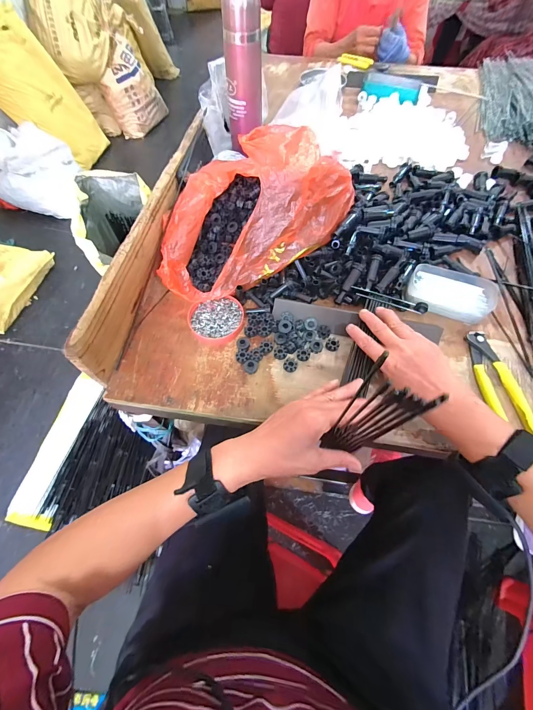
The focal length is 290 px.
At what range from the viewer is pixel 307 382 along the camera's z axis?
1.313 feet

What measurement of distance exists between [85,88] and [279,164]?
248.6 centimetres

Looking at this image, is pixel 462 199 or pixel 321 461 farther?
pixel 462 199

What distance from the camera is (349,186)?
466 mm

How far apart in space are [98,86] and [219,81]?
6.868 feet

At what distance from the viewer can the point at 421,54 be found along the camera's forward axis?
1.099 meters

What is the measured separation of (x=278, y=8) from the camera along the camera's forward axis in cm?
135.5

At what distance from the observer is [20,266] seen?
1.403 metres

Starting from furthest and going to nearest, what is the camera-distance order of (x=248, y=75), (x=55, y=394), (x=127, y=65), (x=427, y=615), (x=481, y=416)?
1. (x=127, y=65)
2. (x=55, y=394)
3. (x=248, y=75)
4. (x=427, y=615)
5. (x=481, y=416)

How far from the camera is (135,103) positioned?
81.22 inches

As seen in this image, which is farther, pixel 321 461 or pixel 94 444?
pixel 94 444

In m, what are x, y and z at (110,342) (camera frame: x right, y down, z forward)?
(-0.207, -0.016, 0.383)

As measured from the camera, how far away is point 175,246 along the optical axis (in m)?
0.434

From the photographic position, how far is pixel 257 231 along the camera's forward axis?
0.409 meters

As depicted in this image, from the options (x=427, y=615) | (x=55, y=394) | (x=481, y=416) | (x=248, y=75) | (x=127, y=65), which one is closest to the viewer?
(x=481, y=416)

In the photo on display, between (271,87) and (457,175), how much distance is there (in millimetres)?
607

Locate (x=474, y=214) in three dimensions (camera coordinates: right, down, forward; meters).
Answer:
(0.397, -0.267, 0.551)

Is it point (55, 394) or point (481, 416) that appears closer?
point (481, 416)

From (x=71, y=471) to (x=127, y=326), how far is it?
958mm

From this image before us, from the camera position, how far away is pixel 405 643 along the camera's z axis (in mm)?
342

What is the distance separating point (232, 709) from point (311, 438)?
224mm

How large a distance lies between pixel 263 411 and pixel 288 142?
0.358 m

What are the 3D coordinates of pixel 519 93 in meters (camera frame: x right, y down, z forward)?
(0.673, -0.696, 0.768)
